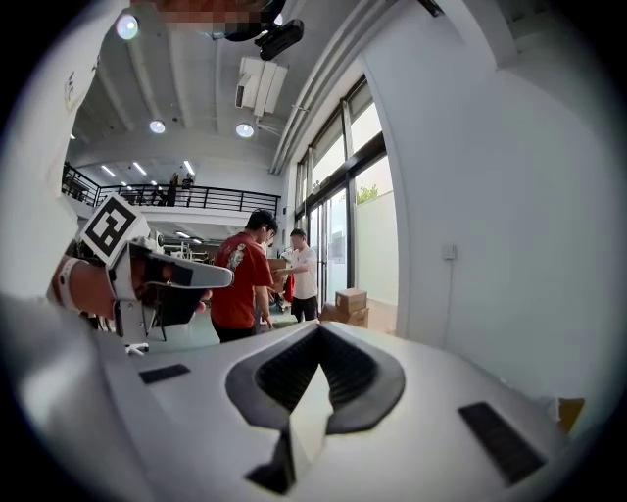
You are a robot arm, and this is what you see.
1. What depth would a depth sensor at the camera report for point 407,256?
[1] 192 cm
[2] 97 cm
[2]
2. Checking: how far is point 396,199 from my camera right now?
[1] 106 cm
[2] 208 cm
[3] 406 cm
[1]
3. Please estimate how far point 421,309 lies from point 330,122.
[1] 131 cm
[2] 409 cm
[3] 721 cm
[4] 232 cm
[2]
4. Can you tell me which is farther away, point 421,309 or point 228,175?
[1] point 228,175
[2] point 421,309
[1]
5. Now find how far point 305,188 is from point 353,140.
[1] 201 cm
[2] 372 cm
[1]
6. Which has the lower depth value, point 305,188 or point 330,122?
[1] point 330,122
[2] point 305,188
[1]
